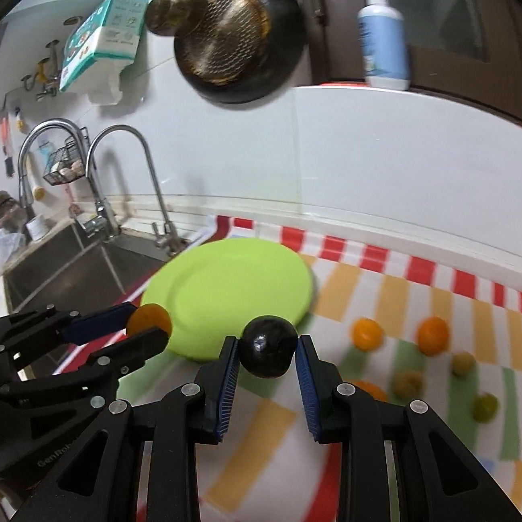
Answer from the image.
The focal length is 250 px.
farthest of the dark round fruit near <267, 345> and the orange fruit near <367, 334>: orange fruit
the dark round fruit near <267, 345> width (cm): 2.5
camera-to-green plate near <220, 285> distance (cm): 33.0
